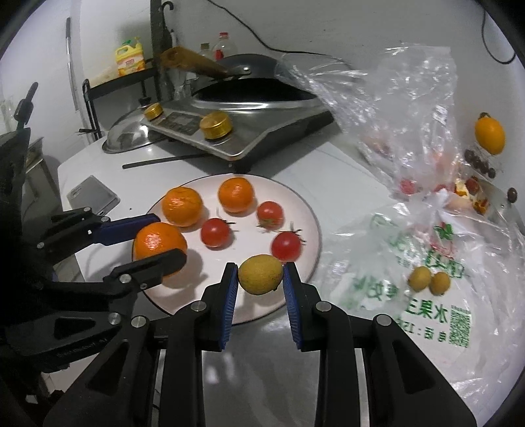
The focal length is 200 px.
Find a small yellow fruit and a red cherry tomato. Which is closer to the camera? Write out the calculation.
Small yellow fruit: at (261, 272), depth ≈ 11.0 cm
Red cherry tomato: at (270, 215), depth ≈ 19.8 cm
Compare the depths: 11.0 < 19.8
Answer: small yellow fruit
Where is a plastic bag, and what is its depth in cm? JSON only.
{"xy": [354, 278], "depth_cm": 17.0}
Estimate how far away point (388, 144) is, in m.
0.26
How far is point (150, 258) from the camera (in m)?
0.11
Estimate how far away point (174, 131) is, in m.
0.29
